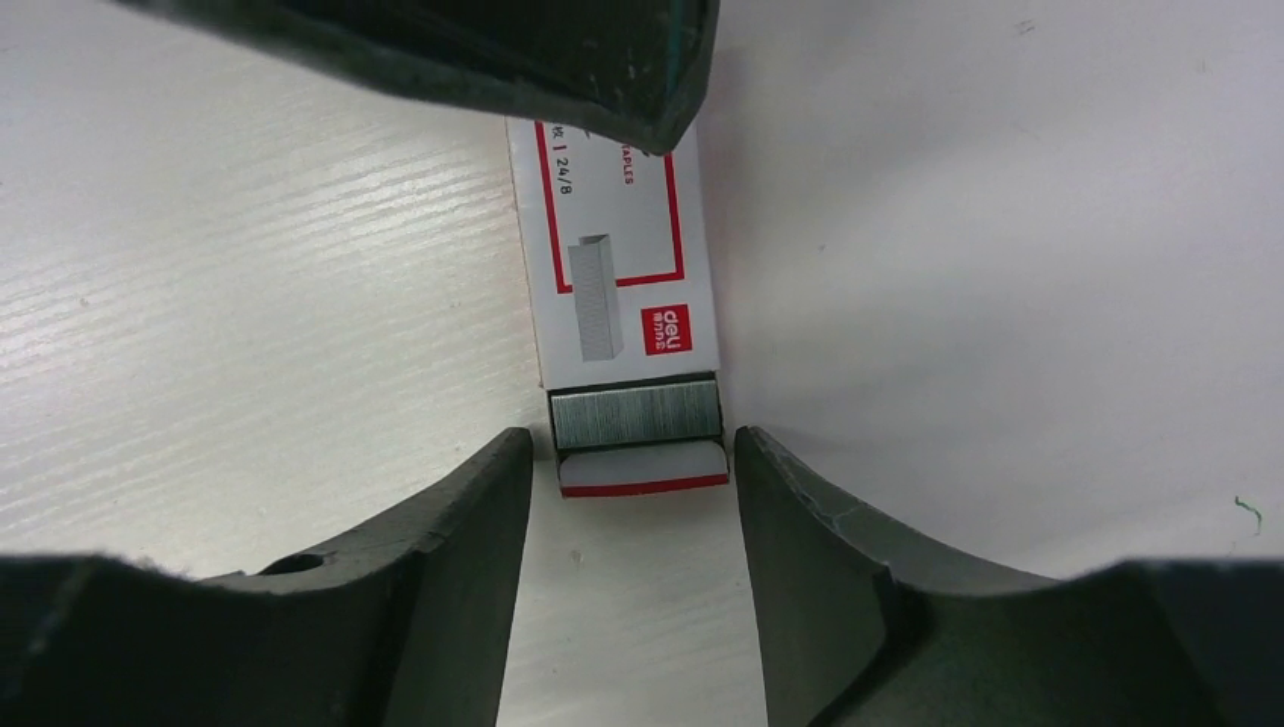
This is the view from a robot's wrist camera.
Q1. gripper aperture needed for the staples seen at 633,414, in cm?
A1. 1.4

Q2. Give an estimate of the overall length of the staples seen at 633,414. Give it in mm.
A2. 38

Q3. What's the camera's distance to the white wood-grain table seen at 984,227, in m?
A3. 0.145

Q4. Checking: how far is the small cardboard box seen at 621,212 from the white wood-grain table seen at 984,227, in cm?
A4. 8.1

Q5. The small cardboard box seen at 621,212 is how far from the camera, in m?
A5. 0.140

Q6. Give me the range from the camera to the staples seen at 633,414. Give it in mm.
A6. 149

